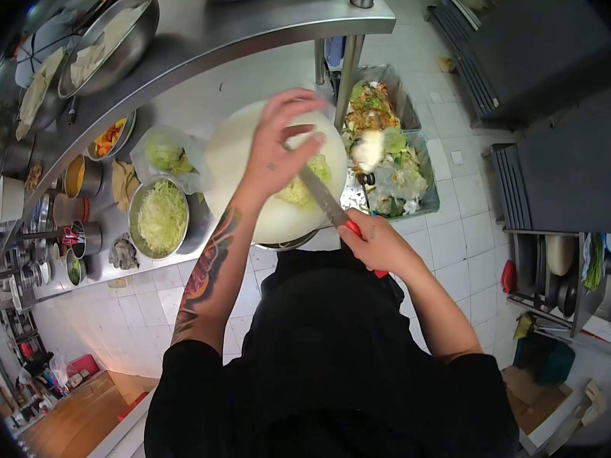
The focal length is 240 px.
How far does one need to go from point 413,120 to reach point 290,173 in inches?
31.20

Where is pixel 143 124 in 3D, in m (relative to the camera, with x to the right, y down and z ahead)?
(-0.618, -0.403, 0.675)

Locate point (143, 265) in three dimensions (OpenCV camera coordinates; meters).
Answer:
(-0.586, 0.126, 0.700)

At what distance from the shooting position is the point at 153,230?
59.5 cm

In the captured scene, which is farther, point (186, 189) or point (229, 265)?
point (186, 189)

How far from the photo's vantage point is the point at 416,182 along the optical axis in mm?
846

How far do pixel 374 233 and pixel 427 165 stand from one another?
667 mm

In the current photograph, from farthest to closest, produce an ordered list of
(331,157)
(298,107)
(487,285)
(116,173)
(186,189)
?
1. (487,285)
2. (116,173)
3. (186,189)
4. (331,157)
5. (298,107)

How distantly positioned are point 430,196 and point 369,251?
0.668 metres

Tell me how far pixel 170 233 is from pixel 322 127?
1.692 feet

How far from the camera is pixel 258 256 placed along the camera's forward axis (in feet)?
4.888

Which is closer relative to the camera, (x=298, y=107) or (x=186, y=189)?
(x=298, y=107)

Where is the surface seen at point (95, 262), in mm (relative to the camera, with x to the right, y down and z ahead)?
(-903, 136, 702)

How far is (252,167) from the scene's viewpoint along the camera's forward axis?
30.7cm

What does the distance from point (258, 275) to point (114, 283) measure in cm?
108.7

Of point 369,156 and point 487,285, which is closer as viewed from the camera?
point 369,156

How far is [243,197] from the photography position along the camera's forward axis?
321 mm

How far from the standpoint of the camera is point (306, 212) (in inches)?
21.10

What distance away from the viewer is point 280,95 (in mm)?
287

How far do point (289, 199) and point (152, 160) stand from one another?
1.494ft

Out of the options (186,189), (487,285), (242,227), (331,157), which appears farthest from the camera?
(487,285)

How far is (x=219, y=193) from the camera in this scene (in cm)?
54.8

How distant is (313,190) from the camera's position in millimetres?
452
